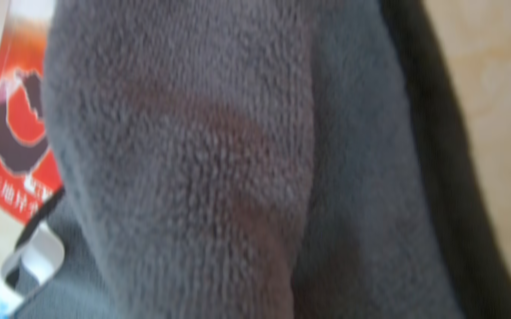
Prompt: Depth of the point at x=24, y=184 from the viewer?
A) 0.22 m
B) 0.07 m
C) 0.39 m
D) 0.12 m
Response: D

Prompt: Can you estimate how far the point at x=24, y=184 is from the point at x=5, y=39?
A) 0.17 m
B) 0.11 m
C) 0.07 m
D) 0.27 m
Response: C

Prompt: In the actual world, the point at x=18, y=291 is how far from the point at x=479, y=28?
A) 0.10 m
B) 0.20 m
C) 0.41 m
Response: B

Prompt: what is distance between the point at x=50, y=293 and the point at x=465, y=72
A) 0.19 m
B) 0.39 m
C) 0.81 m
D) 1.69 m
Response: A

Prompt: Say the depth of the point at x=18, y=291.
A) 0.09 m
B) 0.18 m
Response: A

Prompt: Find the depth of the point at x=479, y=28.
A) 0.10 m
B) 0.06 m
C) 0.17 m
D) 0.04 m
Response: A

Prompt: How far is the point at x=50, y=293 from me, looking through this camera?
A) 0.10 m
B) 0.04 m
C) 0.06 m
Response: A

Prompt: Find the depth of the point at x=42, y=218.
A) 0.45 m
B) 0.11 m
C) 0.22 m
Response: B

